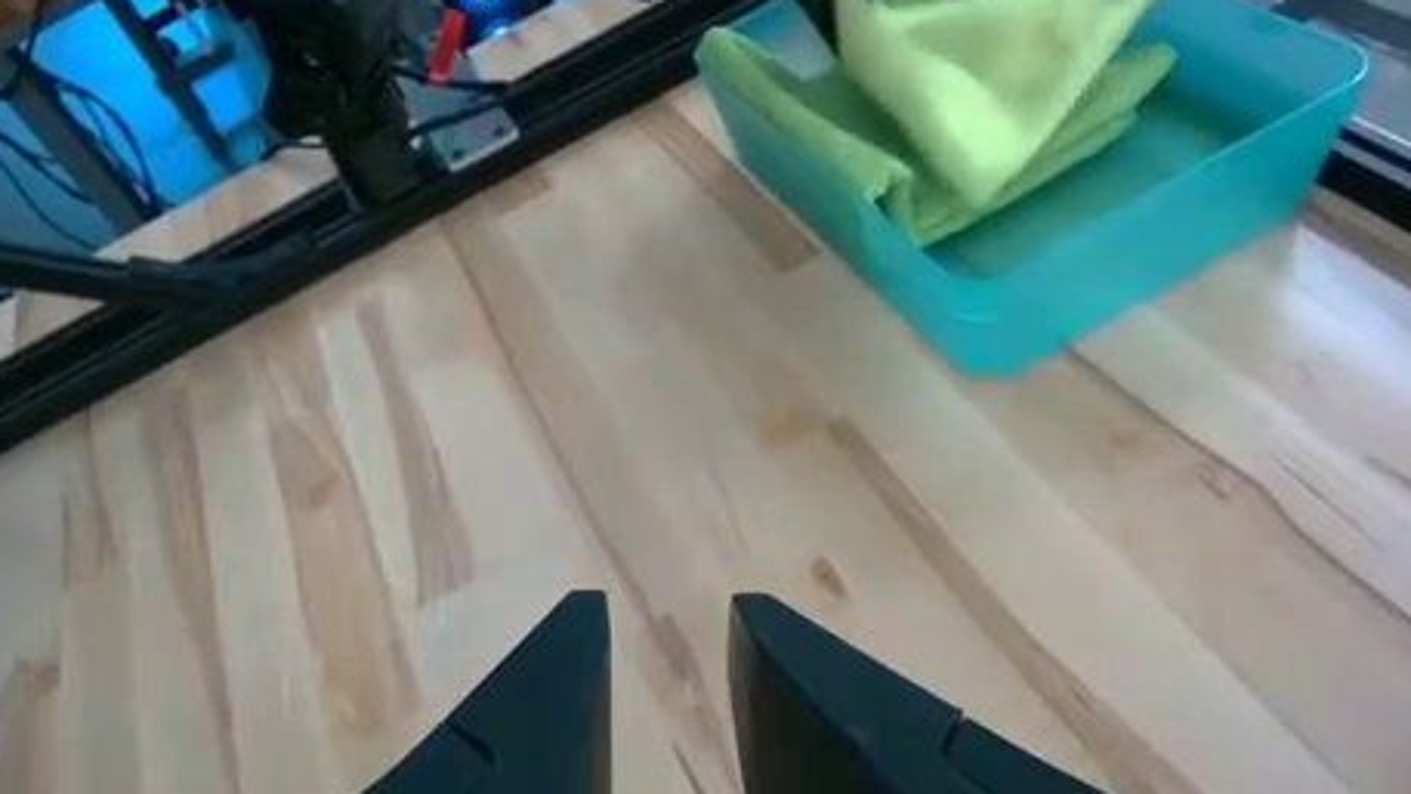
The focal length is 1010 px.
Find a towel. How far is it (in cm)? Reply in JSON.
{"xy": [955, 140], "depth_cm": 43.9}
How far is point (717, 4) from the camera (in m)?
0.661
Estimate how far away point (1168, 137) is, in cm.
47.7
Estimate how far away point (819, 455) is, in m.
0.435
